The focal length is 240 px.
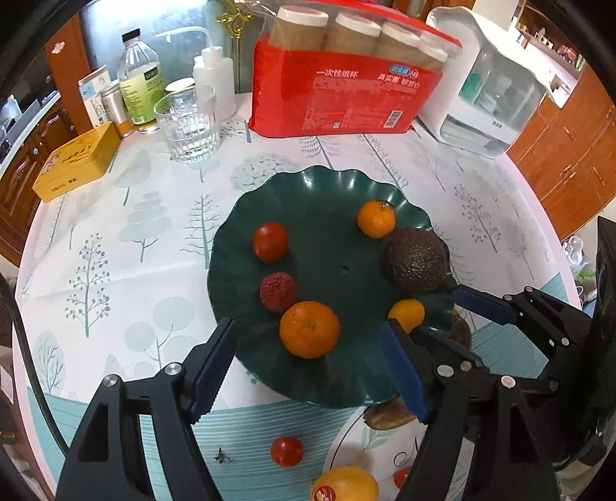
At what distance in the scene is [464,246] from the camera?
10.64 inches

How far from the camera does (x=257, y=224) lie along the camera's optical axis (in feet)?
0.74

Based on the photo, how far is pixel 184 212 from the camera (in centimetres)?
23.9

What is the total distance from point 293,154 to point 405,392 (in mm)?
300

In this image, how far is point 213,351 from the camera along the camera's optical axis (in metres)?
0.09

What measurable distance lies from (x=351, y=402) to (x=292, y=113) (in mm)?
325

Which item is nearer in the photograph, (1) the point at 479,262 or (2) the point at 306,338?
(2) the point at 306,338

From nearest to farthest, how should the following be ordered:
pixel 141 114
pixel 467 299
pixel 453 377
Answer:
pixel 453 377 < pixel 467 299 < pixel 141 114

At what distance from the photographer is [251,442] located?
0.506 feet

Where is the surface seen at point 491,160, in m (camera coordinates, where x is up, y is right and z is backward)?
(0.243, 0.447, -0.402)

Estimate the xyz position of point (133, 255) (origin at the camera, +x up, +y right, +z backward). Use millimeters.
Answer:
(6, -189, -208)

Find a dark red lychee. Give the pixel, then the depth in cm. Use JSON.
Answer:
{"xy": [278, 291], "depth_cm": 18.4}

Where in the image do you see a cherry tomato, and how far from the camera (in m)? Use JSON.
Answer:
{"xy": [286, 451], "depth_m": 0.138}

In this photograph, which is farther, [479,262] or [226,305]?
[479,262]

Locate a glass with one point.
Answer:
(188, 127)

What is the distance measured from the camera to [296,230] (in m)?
0.24

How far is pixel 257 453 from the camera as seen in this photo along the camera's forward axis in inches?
5.91

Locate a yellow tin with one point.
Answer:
[76, 162]

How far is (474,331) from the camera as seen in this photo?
0.725ft

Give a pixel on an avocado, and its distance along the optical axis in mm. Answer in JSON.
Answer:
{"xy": [417, 260], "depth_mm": 185}

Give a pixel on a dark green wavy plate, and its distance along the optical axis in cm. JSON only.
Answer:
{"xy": [327, 200], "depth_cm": 25.3}

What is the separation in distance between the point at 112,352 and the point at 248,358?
5.89 inches

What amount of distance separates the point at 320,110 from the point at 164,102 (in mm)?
220
